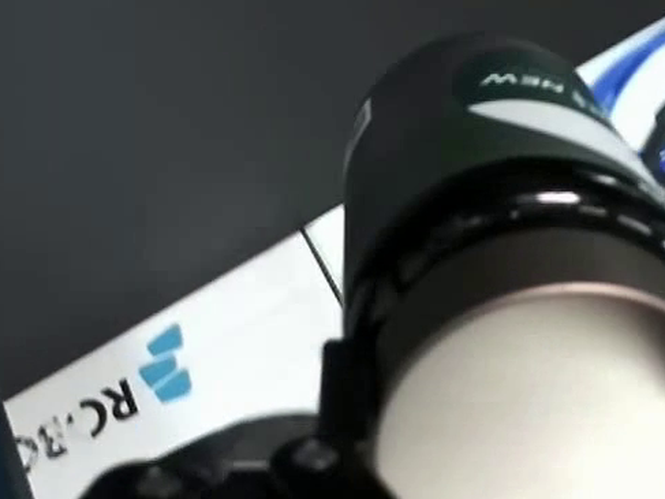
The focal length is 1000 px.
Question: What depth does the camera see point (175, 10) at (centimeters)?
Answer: 50.3 cm

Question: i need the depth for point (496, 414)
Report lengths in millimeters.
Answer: 138 mm

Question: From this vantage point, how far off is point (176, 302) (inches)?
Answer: 27.3 in

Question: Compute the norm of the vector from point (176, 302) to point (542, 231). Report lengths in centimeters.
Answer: 57.0 cm

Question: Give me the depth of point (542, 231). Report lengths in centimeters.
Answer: 14.2 cm

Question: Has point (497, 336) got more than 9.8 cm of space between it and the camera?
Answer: Yes

